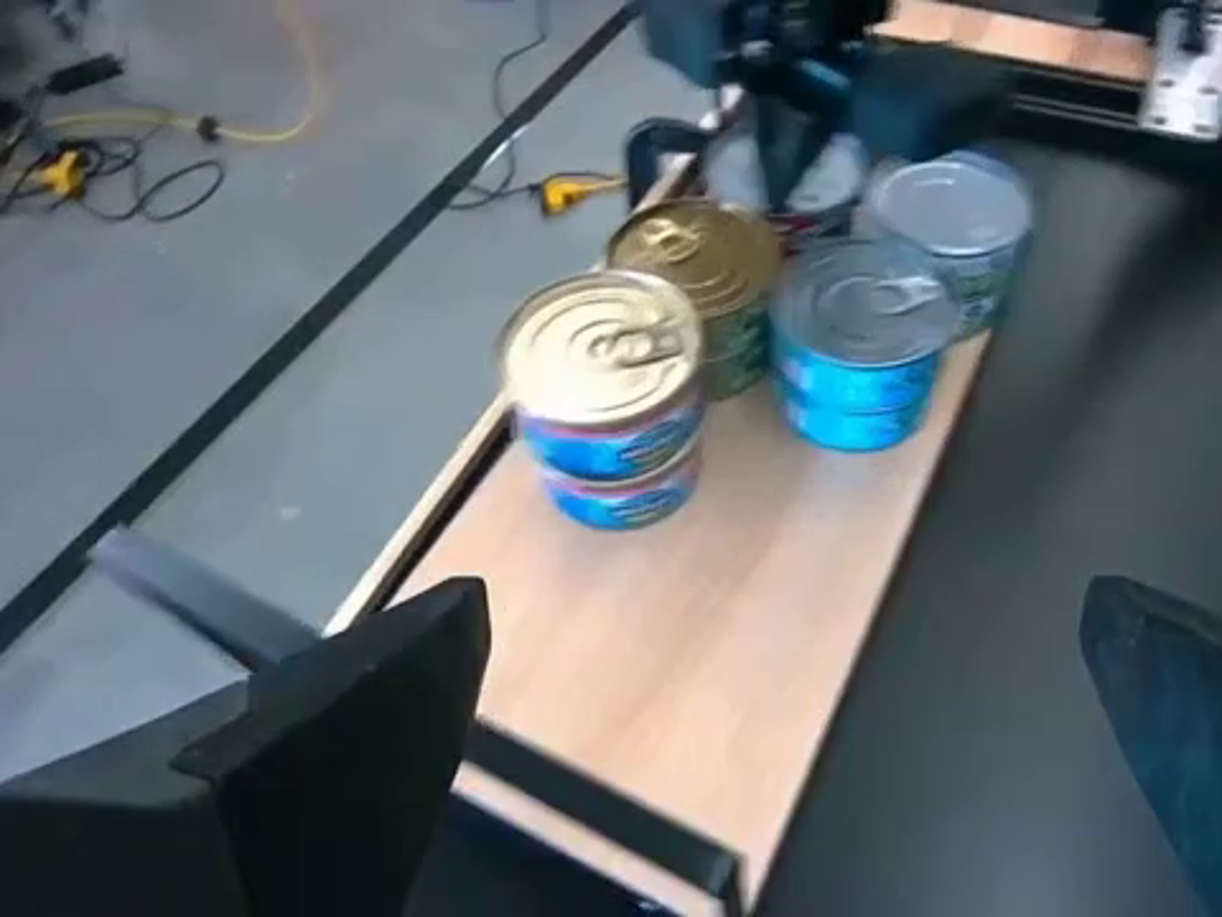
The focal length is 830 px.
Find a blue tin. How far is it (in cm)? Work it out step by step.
Pixel: (609, 505)
Endpoints: (557, 505), (695, 479)
Size in the image = sqrt((695 - 557)^2 + (505 - 479)^2) = 140 px
Real size ≈ 6.4 cm
Distance from the camera = focal length * real size / size in the image = 830 * 6.4 / 140 = 37.9 cm
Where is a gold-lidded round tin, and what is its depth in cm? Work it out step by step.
Pixel: (703, 243)
Endpoints: (657, 205), (767, 345)
Size in the image = sqrt((767 - 657)^2 + (345 - 205)^2) = 178 px
Real size ≈ 9.3 cm
Distance from the camera = focal length * real size / size in the image = 830 * 9.3 / 178 = 43.4 cm
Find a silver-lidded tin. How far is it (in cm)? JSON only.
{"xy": [818, 212], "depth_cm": 41.8}
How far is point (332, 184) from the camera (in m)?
1.957
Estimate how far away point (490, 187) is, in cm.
192.3
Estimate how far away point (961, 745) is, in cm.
36.6
